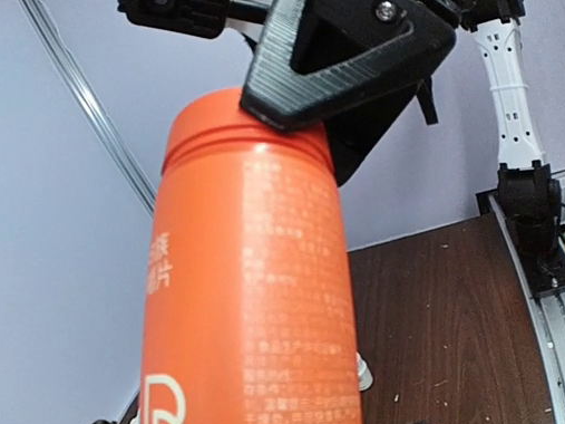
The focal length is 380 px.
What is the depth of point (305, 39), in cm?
9.9
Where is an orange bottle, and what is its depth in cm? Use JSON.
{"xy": [251, 408], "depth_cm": 6.3}
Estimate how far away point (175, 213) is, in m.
0.084
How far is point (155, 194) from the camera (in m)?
0.924
